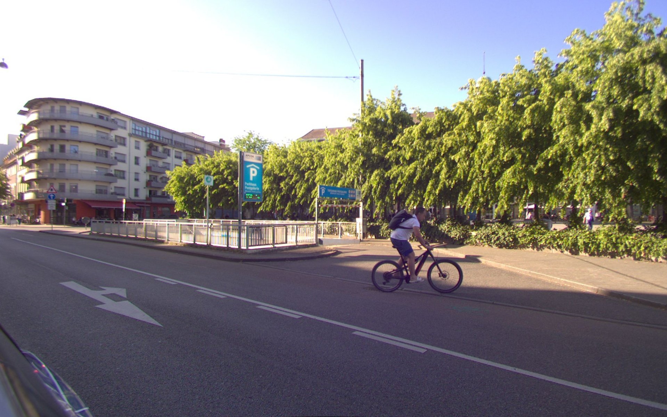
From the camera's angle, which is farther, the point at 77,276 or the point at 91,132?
the point at 91,132

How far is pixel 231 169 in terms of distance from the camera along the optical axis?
32.8 metres

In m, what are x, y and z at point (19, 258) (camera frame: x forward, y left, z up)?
(12.49, 11.14, -1.77)

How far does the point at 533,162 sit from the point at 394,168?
681 cm

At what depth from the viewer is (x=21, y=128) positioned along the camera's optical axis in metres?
56.7

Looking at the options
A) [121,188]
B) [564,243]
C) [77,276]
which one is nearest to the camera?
[77,276]

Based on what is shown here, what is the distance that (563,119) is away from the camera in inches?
439

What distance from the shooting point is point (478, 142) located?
14.8 m

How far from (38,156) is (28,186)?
39.4 feet

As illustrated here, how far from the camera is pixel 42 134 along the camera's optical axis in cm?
5248

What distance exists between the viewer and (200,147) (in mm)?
79141

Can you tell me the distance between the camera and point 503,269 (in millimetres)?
9834

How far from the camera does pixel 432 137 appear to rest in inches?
680

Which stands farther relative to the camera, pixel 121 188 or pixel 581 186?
pixel 121 188

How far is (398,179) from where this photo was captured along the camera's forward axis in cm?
1779

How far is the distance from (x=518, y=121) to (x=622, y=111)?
321cm

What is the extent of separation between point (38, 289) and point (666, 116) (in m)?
16.1

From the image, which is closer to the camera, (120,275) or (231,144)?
(120,275)

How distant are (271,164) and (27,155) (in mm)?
53766

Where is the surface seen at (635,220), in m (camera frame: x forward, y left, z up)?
(10.63, -9.42, -0.38)

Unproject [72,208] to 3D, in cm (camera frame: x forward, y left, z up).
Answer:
(5540, 4091, -14)

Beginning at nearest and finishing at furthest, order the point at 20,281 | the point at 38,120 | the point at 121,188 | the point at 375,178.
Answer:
the point at 20,281
the point at 375,178
the point at 38,120
the point at 121,188

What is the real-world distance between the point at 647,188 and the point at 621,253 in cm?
212
